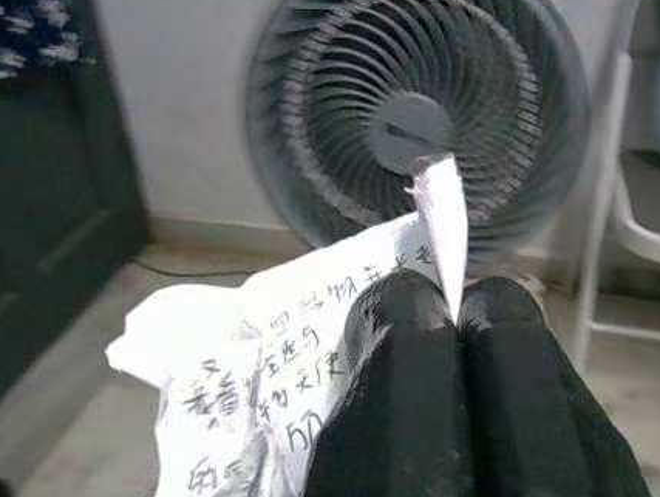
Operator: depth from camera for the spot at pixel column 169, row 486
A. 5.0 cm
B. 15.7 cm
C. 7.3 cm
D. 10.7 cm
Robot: D. 10.7 cm
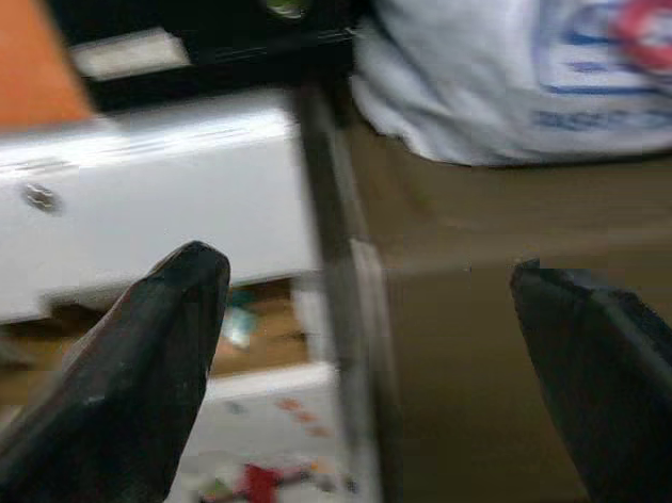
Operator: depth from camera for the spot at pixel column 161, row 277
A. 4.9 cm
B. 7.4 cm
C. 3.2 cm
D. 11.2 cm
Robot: B. 7.4 cm
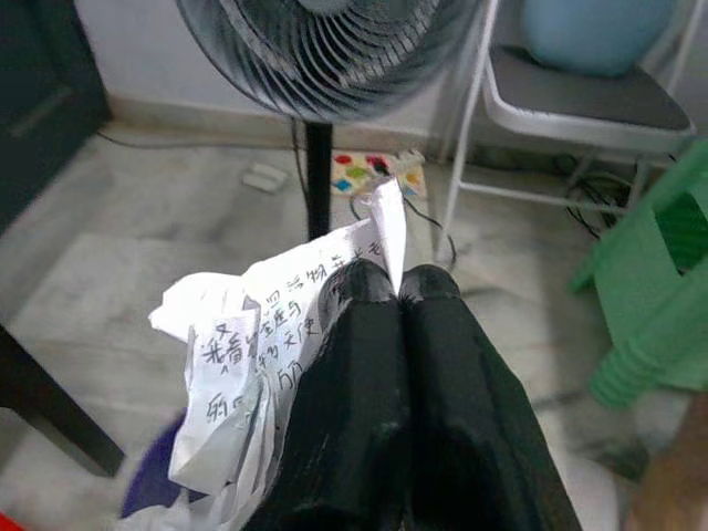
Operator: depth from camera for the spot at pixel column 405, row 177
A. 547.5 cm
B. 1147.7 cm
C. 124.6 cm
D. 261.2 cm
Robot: C. 124.6 cm
